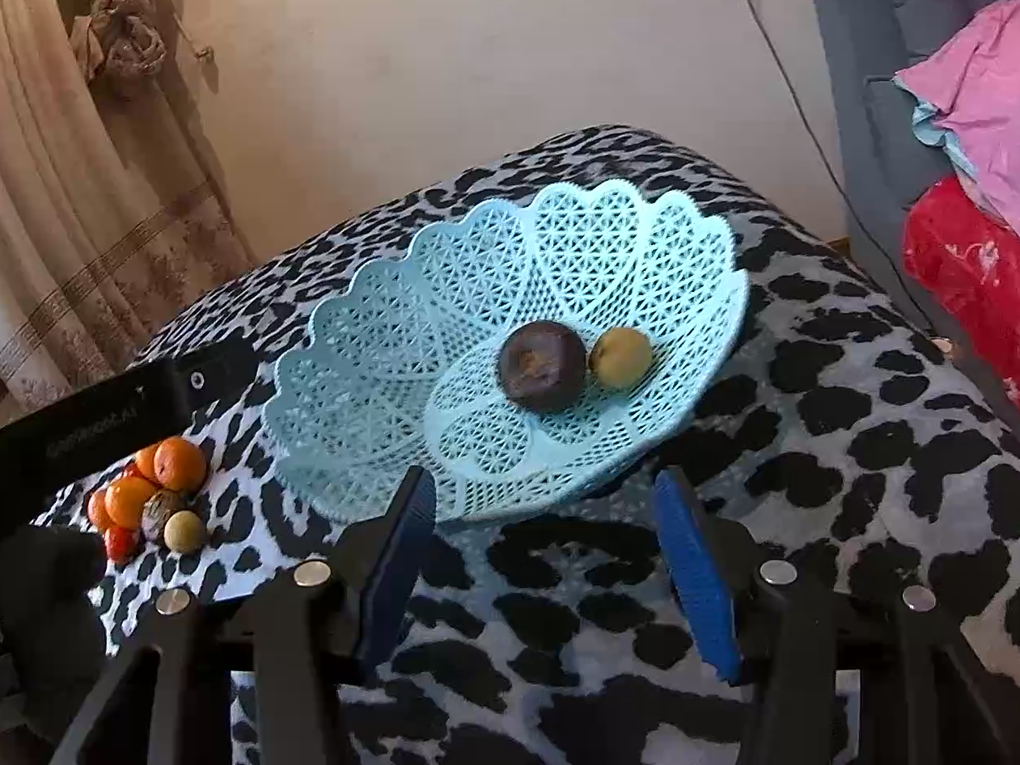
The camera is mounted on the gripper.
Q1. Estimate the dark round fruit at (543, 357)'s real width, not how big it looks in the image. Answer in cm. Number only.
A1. 3.9

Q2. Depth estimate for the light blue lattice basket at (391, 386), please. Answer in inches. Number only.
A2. 10.1

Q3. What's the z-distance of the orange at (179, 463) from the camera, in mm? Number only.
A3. 257

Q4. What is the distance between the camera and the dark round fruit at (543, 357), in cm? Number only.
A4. 21.2

